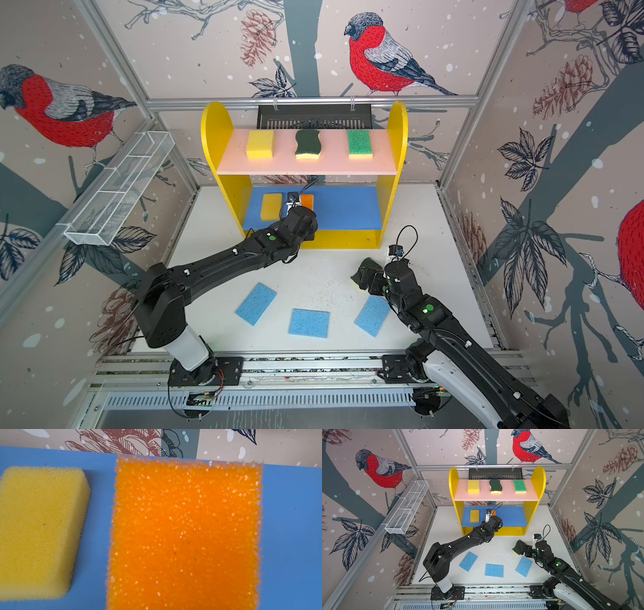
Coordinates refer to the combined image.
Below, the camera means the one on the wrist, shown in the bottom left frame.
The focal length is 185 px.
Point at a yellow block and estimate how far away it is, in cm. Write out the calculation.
Pixel: (21, 532)
Edge pixels: (3, 601), (33, 467)
Size in pixels = sqrt((33 - 3)**2 + (601 - 467)**2) = 137 px
Actual size ~ 11.6 cm
Depth = focal length * actual size / size in pixels = 185 * 11.6 / 137 = 15.7 cm
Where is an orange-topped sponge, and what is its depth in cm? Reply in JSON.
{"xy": [183, 549], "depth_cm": 7.8}
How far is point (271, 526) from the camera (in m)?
0.200
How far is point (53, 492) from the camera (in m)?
0.169
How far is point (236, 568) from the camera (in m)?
0.079
